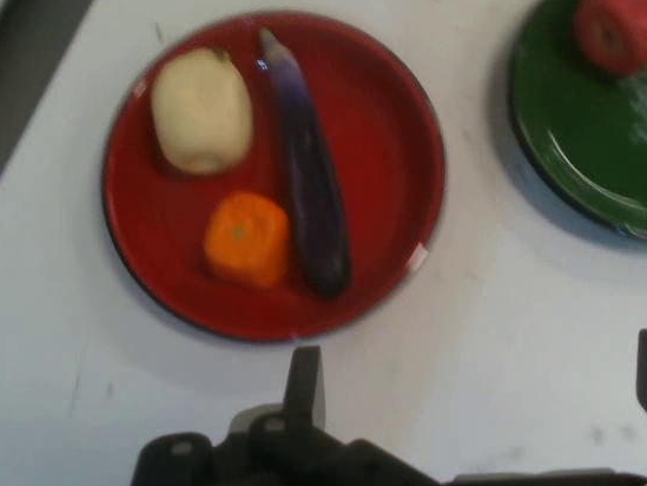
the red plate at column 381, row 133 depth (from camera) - 535 mm
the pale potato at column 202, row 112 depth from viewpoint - 486 mm
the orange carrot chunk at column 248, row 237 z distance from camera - 477 mm
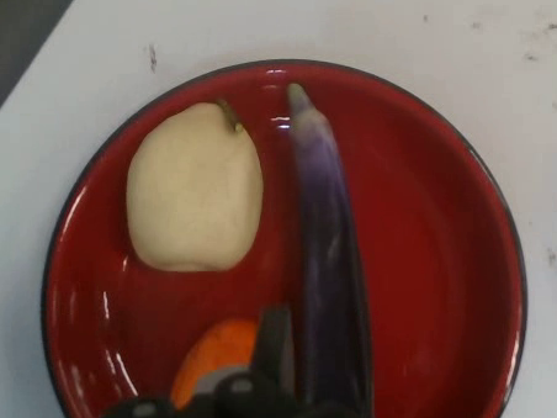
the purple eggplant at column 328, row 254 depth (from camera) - 385 mm
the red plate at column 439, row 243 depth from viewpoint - 405 mm
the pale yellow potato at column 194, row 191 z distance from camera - 362 mm
